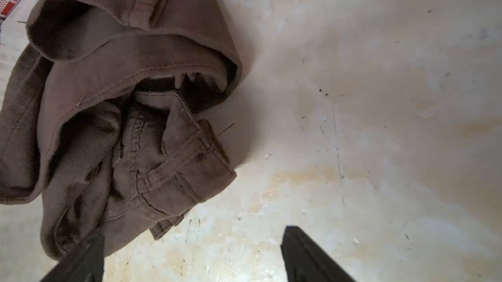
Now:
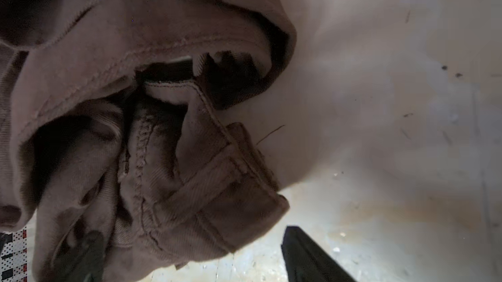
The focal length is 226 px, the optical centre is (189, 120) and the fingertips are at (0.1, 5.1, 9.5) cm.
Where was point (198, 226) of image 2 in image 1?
[177, 183]
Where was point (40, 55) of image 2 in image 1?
[70, 66]
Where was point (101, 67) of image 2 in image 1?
[123, 77]
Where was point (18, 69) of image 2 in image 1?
[38, 75]
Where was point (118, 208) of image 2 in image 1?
[110, 188]
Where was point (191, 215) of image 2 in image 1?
[173, 175]
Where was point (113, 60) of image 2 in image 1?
[131, 73]
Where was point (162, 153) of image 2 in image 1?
[152, 138]
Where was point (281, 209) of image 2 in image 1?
[230, 173]
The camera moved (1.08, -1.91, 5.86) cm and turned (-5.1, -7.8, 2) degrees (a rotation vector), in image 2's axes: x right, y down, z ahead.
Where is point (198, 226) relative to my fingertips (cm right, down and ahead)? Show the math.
Same point in image 1: (177, 183)
Lens distortion: small
Without the rotation = (177, 183) rotated by (5.1, 7.8, -2) degrees = (210, 162)
Disparity in y = 162 - 226 = -64 px
Pixels from centre = 162 - 120 = 42 px
Depth = (focal length * move down - pixels from centre * move ahead) / disparity = (226 * (-1.91) - 42 * 5.86) / (-64) = (-431.66 - 246.12) / (-64) = -677.78 / (-64) = 10.6 cm
Right of the camera ≈ 0.4 cm
Down from the camera ≈ 4.6 cm
Offset = (right, down, depth) - fingertips = (0.4, 4.6, 10.6) - (0.1, 5.1, 9.5) = (0.3, -0.5, 1.1) cm
Between the fingers? maybe
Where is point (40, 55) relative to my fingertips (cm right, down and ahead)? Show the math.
Same point in image 1: (70, 66)
Lens distortion: small
Without the rotation = (70, 66) rotated by (5.1, 7.8, -2) degrees = (103, 52)
Disparity in x = 103 - 40 = 63 px
Pixels from centre = 103 - 189 = -86 px
Depth = (focal length * move right - pixels from centre * move ahead) / disparity = (226 * 1.08 - (-86) * 5.86) / 63 = (244.08 - (-503.96)) / 63 = 748.04 / 63 = 11.9 cm
Right of the camera ≈ -7.9 cm
Down from the camera ≈ -3.2 cm
Offset = (right, down, depth) - fingertips = (-7.9, -3.2, 11.9) - (0.1, 5.1, 9.5) = (-8.0, -8.3, 2.4) cm
Between the fingers? no
